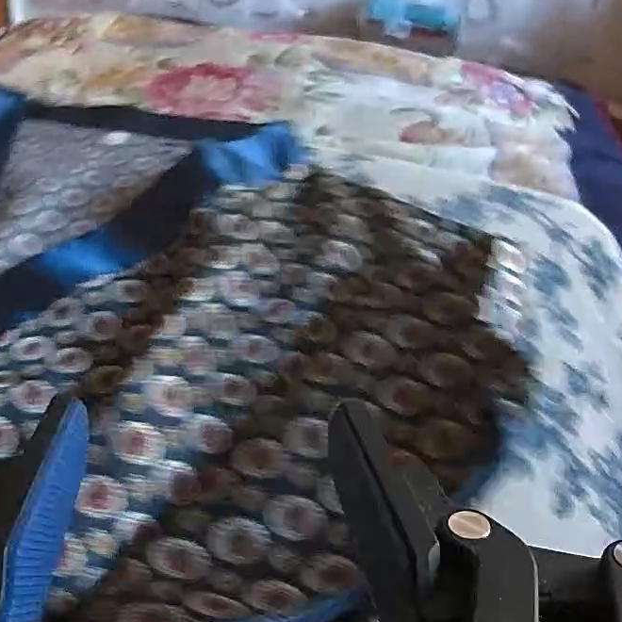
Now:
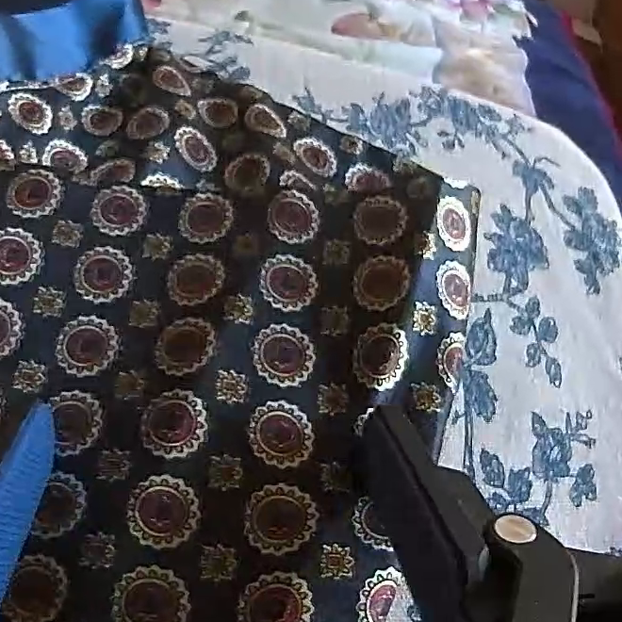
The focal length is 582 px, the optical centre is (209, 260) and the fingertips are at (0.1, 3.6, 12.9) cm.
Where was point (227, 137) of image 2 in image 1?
[373, 221]
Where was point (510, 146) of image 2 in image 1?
[546, 219]
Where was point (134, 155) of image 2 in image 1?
[320, 233]
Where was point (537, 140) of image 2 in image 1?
[565, 214]
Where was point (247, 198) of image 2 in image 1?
[385, 258]
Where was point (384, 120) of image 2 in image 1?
[461, 206]
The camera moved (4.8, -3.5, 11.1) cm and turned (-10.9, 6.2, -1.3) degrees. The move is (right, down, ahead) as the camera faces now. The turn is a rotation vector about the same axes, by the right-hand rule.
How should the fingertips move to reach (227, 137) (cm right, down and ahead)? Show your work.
Same point in image 1: (373, 221)
Lens distortion: too large to triangulate
Estimated depth: about 18.0 cm
Right of the camera = (x - centre x) * depth / focal length = (227 - 209) * 18.0 / 582 = 0.6 cm
Down from the camera = (y - centre y) * depth / focal length = (137 - 260) * 18.0 / 582 = -3.8 cm
From the fingertips = (right, down, depth) - fingertips = (0.6, -3.8, 18.0) - (0.1, 3.6, 12.9) = (0.5, -7.4, 5.1) cm
Between the fingers? no
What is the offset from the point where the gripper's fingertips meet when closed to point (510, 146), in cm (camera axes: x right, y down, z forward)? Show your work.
Same point in image 1: (546, 219)
Lens distortion: too large to triangulate
Estimated depth: about 20.3 cm
Right of the camera: about 11.8 cm
Down from the camera: about -4.5 cm
From the fingertips = (right, down, depth) - fingertips = (11.8, -4.5, 20.3) - (0.1, 3.6, 12.9) = (11.7, -8.1, 7.4) cm
Between the fingers? no
